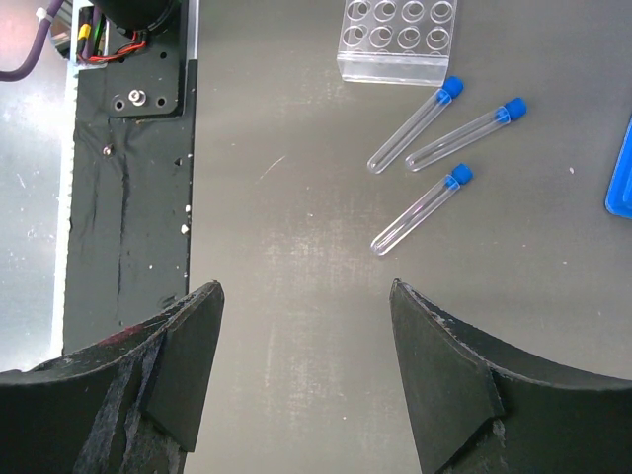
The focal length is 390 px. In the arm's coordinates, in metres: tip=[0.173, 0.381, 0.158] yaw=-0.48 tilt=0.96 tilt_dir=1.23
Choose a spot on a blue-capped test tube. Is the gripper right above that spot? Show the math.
Blue-capped test tube: pixel (514, 109)
Going straight down, the gripper lands at: (344, 282)
Offset right in the picture ≈ 0.119 m
Offset up in the picture ≈ 0.120 m
Picture right, in the arm's axes = (cos(yaw), sin(yaw)) = (cos(-0.48), sin(-0.48)) = (0.887, -0.462)
Picture up, in the arm's axes = (-sin(yaw), cos(yaw)) = (0.462, 0.887)
Move = offset right · picture right + offset up · picture up = 0.119 · (0.887, -0.462) + 0.120 · (0.462, 0.887) = (0.161, 0.051) m
Target = tip + move = (0.173, 0.381) + (0.161, 0.051) = (0.334, 0.432) m
Length of the move = √(0.161² + 0.051²) = 0.169 m
Lined up (within 0.02 m)? 0.169 ≥ 0.02, so no
